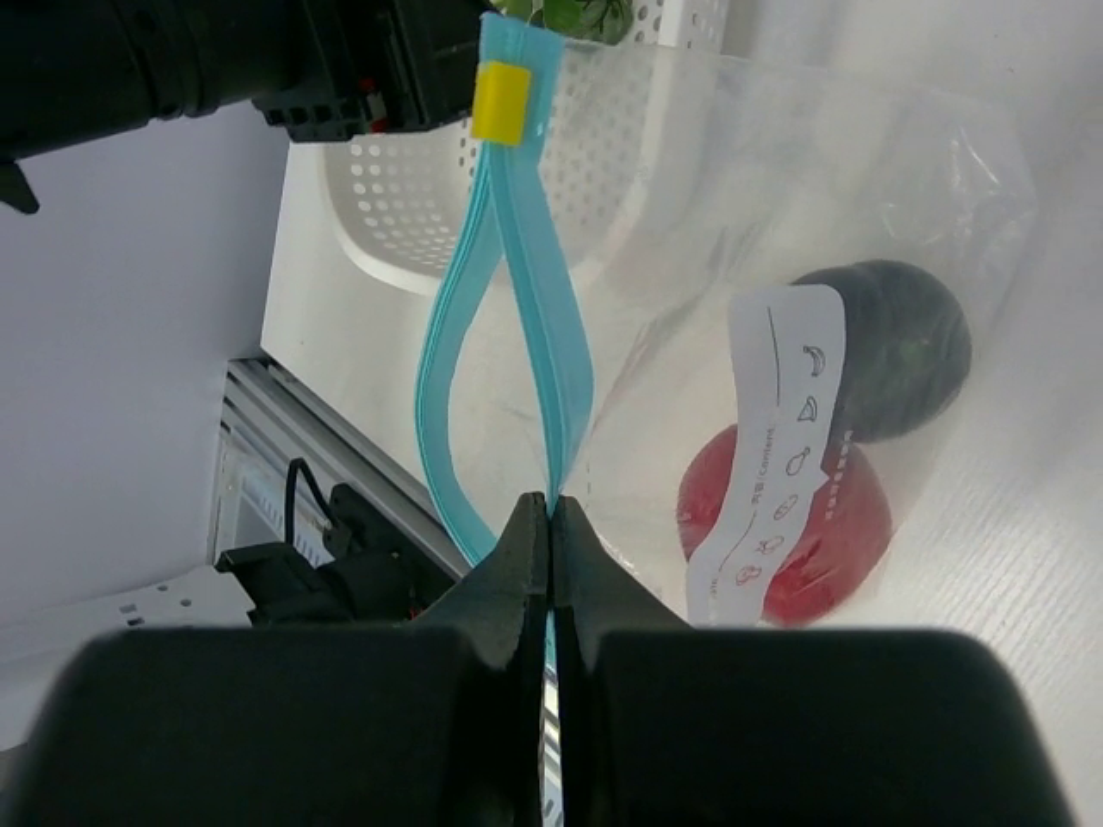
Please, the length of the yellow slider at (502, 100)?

around 14 millimetres

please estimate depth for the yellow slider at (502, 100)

around 124 millimetres

